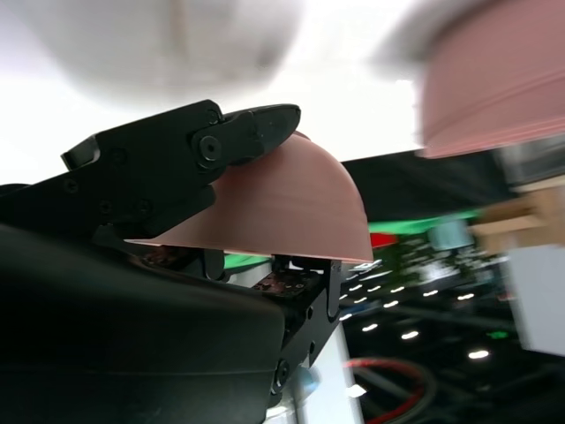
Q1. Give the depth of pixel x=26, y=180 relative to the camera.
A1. 31.5 centimetres

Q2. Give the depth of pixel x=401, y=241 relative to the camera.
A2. 383.9 centimetres

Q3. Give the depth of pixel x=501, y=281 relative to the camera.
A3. 371.8 centimetres

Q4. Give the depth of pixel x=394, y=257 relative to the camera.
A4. 391.5 centimetres

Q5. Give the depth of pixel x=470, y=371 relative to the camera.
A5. 378.9 centimetres

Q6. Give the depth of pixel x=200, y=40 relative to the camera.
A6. 18.0 centimetres

